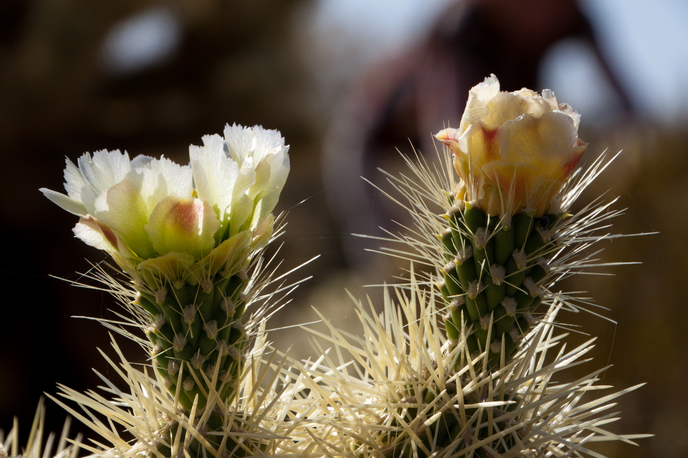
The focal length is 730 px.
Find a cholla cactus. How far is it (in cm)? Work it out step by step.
Position in the image: (502, 215)
Opposite edges: (488, 361), (525, 89)
Span in pixels = √((525 - 488)² + (361 - 89)²) = 275 px
Physical span ≈ 4.4 cm
Depth = focal length · physical span / span in pixels = 730 · 4.4 / 275 = 11.7 cm
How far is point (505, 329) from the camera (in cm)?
11.9
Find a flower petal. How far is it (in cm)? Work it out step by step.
Position in the image: (214, 176)
Opposite edges: (206, 135), (224, 233)
Span in pixels = √((224 - 206)² + (233 - 135)²) = 100 px
Physical span ≈ 1.5 cm
Depth = focal length · physical span / span in pixels = 730 · 1.5 / 100 = 10.9 cm
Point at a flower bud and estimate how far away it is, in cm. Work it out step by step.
Position in the image: (514, 149)
Opposite edges: (485, 79), (541, 215)
Span in pixels = √((541 - 485)² + (215 - 79)²) = 147 px
Physical span ≈ 2.2 cm
Depth = focal length · physical span / span in pixels = 730 · 2.2 / 147 = 10.9 cm
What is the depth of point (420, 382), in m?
0.119
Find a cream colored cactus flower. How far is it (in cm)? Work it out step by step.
Position in the image: (179, 202)
Opposite edges: (49, 198), (282, 186)
Span in pixels = √((282 - 49)² + (198 - 186)²) = 233 px
Physical span ≈ 3.4 cm
Depth = focal length · physical span / span in pixels = 730 · 3.4 / 233 = 10.7 cm
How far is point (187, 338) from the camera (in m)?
0.115
